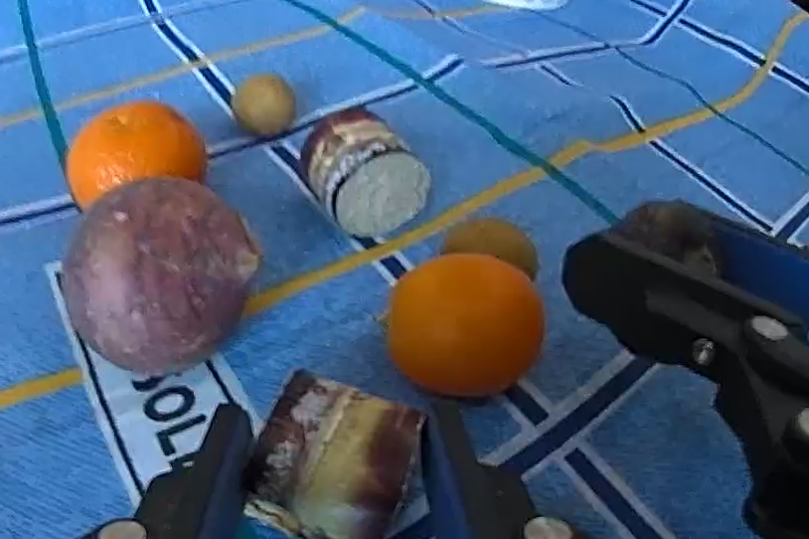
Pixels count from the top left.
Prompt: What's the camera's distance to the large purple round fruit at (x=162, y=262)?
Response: 129 millimeters, roughly.

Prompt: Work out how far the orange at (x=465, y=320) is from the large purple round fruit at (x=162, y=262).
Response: They're about 68 millimeters apart.

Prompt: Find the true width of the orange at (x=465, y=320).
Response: It's about 38 millimeters across.

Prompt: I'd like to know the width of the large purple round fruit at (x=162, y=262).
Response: Something like 43 millimeters.

